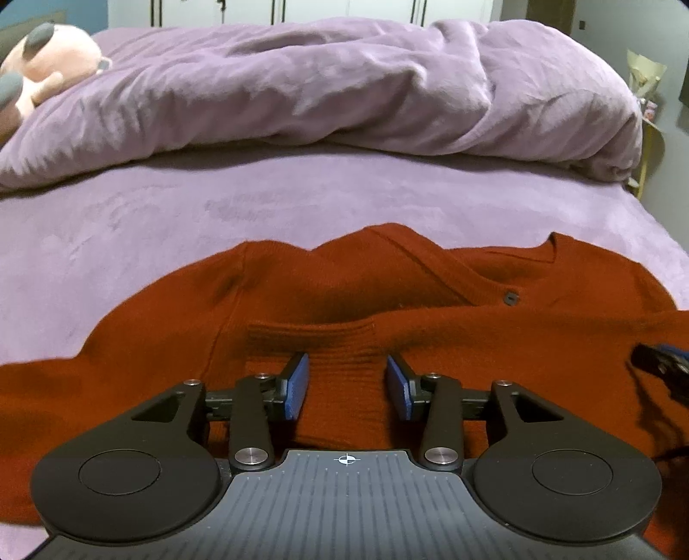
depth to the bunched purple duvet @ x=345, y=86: 32 cm
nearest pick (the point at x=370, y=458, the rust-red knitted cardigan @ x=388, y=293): the point at x=370, y=458
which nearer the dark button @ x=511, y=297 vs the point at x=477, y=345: the point at x=477, y=345
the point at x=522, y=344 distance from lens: 17 cm
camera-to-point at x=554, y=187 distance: 38 cm
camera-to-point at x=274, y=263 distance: 18 cm
